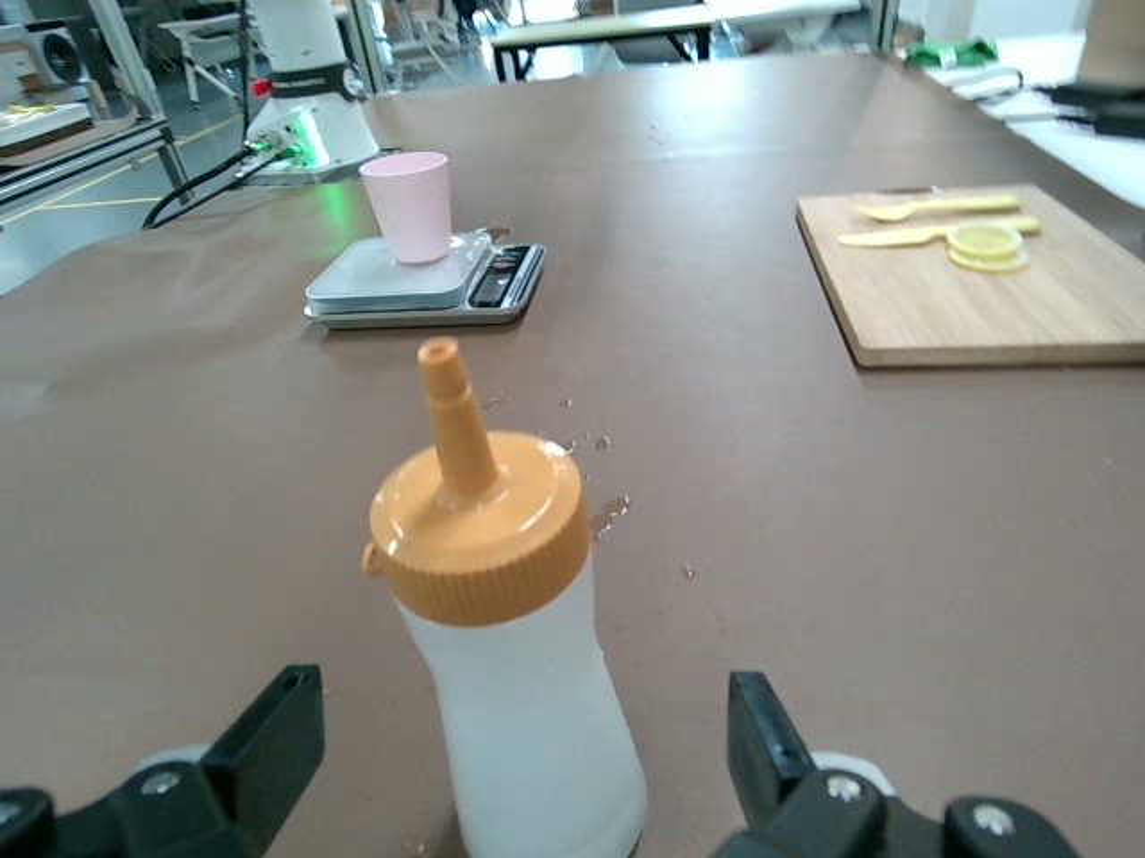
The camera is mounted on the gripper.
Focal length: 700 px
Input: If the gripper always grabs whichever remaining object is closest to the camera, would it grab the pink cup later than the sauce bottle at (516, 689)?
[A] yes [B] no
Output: A
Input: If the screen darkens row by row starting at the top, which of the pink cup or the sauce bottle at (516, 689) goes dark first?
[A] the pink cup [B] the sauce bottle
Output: A
